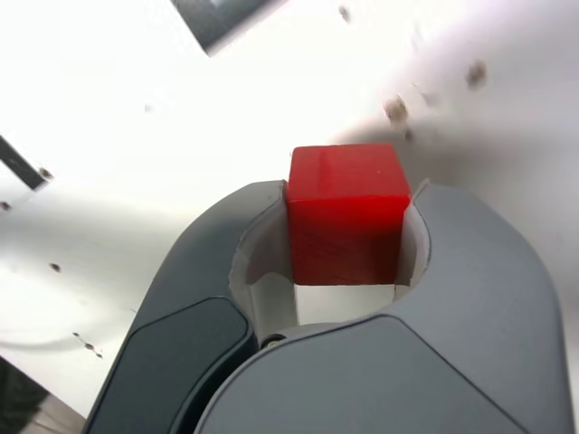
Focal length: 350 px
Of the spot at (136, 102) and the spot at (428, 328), the spot at (136, 102) is lower.
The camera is 0.20 m above the table.
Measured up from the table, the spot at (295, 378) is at 0.16 m.
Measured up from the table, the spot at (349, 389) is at 0.17 m.
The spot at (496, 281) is 0.14 m above the table.
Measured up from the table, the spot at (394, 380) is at 0.16 m.
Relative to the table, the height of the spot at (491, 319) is 0.15 m.
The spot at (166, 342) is 0.16 m above the table.
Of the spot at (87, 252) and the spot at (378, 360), the spot at (87, 252) is lower.
